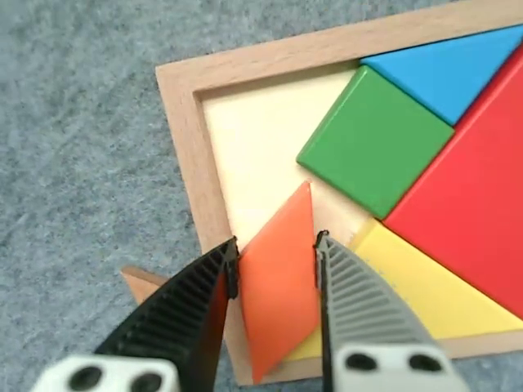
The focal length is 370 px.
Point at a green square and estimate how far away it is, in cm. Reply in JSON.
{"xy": [376, 139], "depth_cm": 11.5}
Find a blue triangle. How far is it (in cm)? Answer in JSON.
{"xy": [449, 70], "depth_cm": 10.9}
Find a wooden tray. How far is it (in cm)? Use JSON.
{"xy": [185, 139], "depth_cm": 11.9}
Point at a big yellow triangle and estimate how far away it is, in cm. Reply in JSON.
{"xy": [433, 294], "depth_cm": 12.8}
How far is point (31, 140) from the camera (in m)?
0.132
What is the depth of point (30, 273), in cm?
14.6
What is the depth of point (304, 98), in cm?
12.0
